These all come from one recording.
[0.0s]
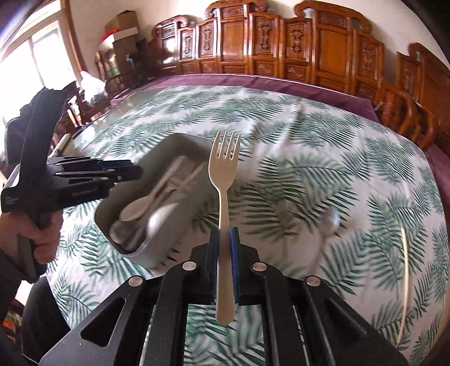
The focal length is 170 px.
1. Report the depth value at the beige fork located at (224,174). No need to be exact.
153 millimeters
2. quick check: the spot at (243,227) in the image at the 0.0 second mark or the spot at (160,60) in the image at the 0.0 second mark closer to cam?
The spot at (243,227) in the image at the 0.0 second mark
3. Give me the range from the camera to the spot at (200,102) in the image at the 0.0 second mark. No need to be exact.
500 millimeters
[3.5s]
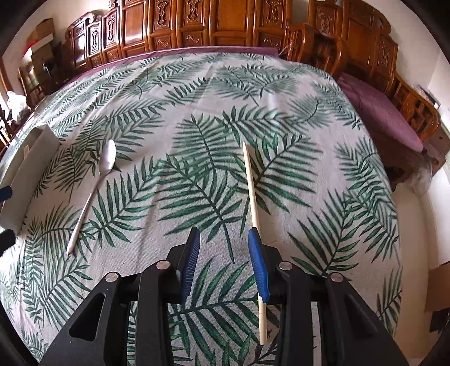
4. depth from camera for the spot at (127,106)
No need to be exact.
246 millimeters
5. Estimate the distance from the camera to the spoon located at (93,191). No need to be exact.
160 millimeters
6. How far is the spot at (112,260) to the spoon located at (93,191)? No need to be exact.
87 millimeters
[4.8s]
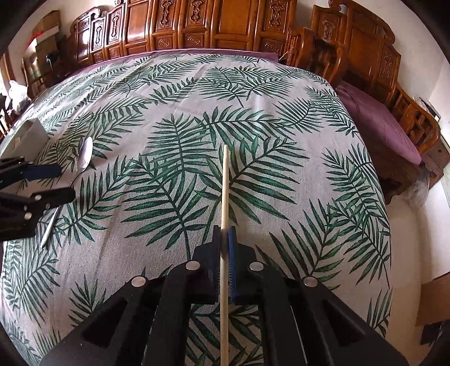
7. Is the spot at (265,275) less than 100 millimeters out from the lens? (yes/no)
Yes
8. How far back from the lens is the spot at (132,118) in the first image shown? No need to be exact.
525 millimeters
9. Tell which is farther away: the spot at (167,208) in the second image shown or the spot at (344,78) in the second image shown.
The spot at (344,78) in the second image shown
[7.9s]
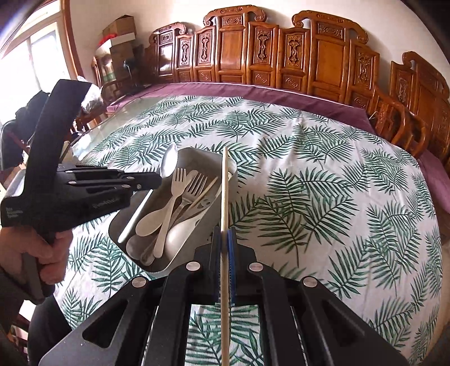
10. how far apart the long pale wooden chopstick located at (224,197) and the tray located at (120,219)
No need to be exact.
184 millimeters
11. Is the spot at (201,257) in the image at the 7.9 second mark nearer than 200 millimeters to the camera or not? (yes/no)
Yes
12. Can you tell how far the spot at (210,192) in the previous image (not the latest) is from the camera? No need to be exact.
149 millimeters
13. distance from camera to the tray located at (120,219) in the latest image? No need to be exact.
227 millimeters
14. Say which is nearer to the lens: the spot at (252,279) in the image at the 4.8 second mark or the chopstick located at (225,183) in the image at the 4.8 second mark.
The spot at (252,279) in the image at the 4.8 second mark
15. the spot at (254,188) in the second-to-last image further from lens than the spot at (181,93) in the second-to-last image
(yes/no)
No
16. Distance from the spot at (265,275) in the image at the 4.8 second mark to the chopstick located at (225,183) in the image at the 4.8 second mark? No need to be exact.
90 millimeters
